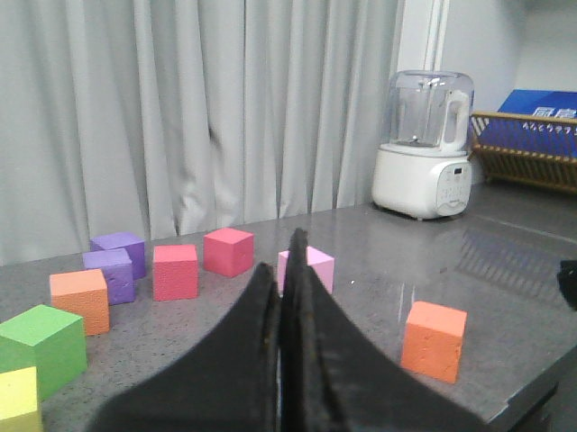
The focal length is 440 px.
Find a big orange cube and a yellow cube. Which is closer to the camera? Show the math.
Big orange cube: at (435, 326), depth ≈ 48.9 cm
Yellow cube: at (19, 400), depth ≈ 34.4 cm
Compare the depths: 34.4 < 48.9
Closer to the camera: yellow cube
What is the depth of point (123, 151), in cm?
78.8
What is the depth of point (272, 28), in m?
0.928
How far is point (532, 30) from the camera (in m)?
1.512
